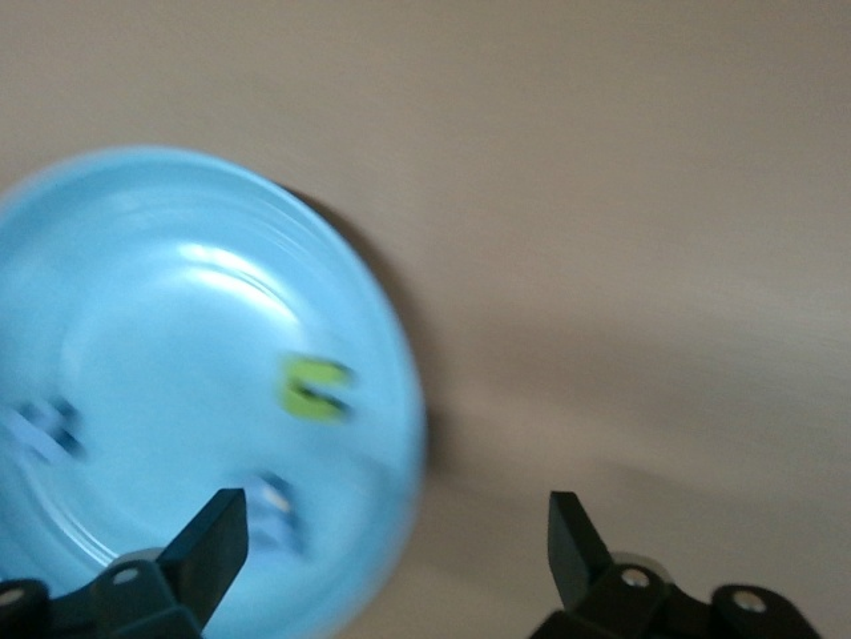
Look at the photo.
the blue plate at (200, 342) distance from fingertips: 10.8 centimetres
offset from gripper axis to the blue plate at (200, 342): 8.3 centimetres to the left, then 5.1 centimetres up
